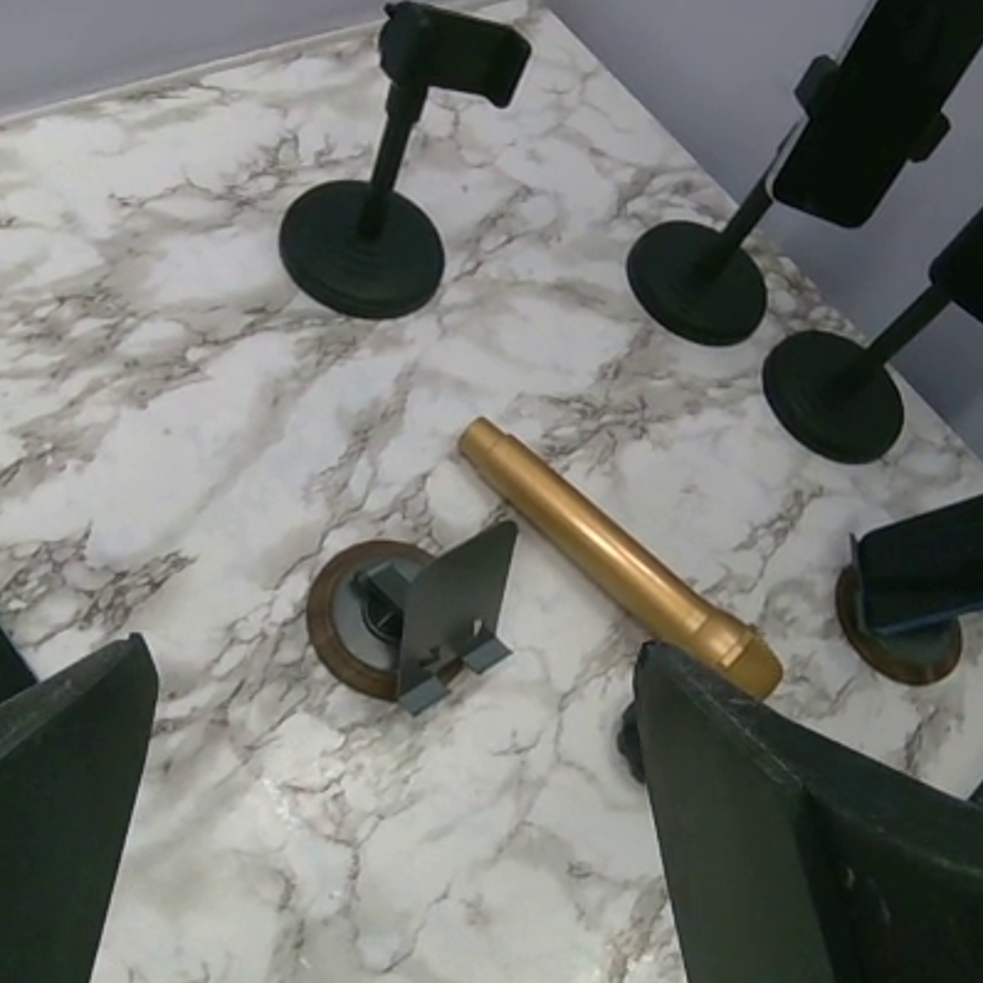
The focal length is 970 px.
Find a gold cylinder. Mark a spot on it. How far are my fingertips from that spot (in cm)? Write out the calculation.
Where the fingertips would meet: pixel (392, 667), depth ≈ 14.9 cm
Gold cylinder: pixel (579, 527), depth ≈ 57.0 cm
Forward = object depth − fingertip depth = 57.0 − 14.9 = 42.1 cm
Right of the fingertips ≈ 9.2 cm
Down from the fingertips ≈ -2.9 cm
Distance = √(forward² + right² + down²) = √(42.1² + 9.2² + (-2.9)²) = 43.2 cm
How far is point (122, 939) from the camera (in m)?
0.431
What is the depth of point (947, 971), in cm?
6.2
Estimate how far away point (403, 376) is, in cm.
62.1
